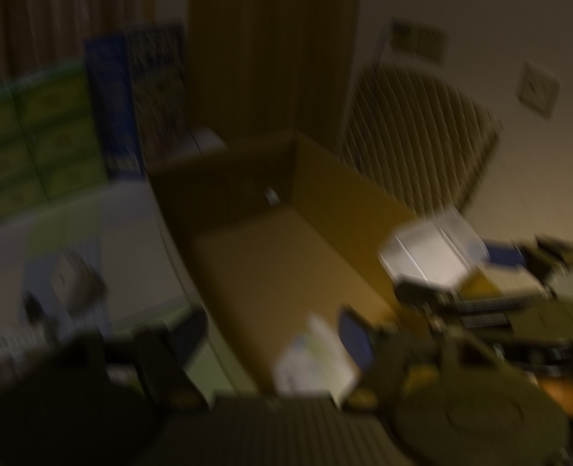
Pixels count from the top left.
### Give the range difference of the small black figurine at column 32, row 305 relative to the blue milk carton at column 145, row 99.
approx. -7.1 inches

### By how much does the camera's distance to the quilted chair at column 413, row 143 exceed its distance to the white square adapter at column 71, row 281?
approx. 15.6 inches

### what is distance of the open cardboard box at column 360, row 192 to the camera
approx. 13.2 inches

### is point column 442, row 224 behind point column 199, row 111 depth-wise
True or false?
false

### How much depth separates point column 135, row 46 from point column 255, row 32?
approx. 8.9 inches

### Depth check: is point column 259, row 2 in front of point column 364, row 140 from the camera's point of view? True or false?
true

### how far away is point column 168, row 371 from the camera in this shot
approx. 2.7 inches

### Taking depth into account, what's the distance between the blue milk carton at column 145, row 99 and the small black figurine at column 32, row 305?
approx. 15.2 inches

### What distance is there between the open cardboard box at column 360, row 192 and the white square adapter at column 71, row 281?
approx. 13.9 inches

